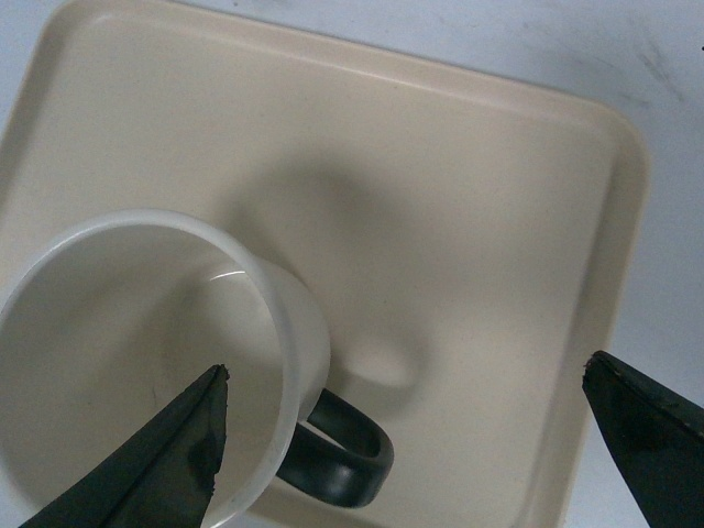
Taking depth into account, point (339, 238) and point (620, 452) are 14.1 cm apart.
Between point (431, 353) and point (620, 452), the lens is nearest to point (620, 452).
Relative to the camera, point (410, 453) sits at a depth of 19.1 cm.
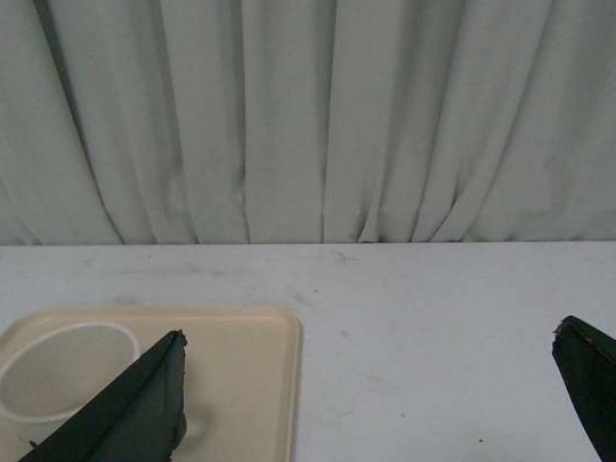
Taking depth into account, point (536, 155) and point (7, 267) are 67.2 cm apart.
Between point (408, 451) and point (111, 392), the lens is nearest to point (111, 392).
Relative to the camera, point (505, 54) sits at a depth of 45.1 cm.
